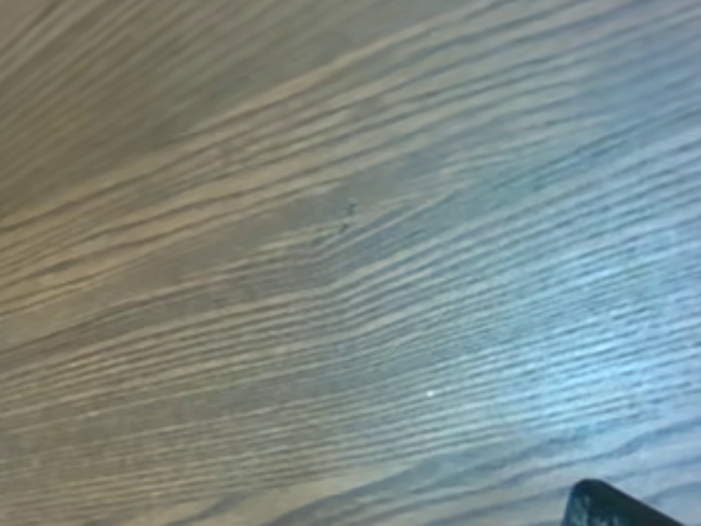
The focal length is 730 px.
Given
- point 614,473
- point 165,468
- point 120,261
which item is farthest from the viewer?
point 120,261

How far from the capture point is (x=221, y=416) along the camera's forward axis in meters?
0.30

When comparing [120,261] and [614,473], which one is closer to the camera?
[614,473]

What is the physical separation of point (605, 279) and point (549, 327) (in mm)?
23

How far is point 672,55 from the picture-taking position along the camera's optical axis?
0.846ft

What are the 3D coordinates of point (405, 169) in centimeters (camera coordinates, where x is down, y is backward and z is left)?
(-3.6, -28.6, -2.0)

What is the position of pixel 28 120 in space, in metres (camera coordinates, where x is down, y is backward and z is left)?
(-0.079, -0.379, 0.178)

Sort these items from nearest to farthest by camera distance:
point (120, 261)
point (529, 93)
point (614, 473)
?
point (614, 473) < point (529, 93) < point (120, 261)

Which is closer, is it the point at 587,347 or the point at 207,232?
the point at 587,347

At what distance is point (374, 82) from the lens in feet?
0.98

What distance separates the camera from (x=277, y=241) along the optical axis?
11.89 inches

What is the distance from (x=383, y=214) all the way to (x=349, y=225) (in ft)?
0.05

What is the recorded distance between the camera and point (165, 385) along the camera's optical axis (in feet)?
1.02

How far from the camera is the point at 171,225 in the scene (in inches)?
12.79

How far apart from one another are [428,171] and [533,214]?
41 millimetres

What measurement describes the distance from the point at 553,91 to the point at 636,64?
26 millimetres

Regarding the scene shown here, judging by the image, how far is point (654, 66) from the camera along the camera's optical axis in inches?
10.21

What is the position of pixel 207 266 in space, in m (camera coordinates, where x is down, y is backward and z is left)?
(0.001, -0.313, 0.062)

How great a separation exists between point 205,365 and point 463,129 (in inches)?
5.49

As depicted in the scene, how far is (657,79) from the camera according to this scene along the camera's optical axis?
0.846ft

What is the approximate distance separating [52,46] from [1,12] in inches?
2.38

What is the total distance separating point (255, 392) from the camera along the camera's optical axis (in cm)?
29.3

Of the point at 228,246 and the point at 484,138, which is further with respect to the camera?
the point at 228,246
